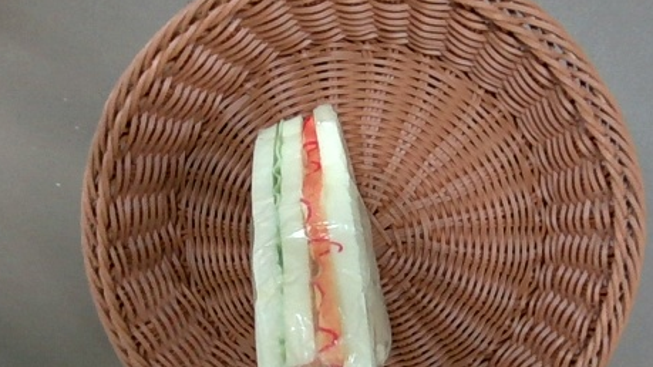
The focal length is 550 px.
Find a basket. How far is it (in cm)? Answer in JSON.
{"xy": [491, 108], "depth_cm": 30.7}
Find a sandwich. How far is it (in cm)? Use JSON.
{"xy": [315, 265], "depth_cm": 24.3}
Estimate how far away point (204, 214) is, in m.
0.330
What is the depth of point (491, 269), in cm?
32.2
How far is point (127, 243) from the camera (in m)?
0.308
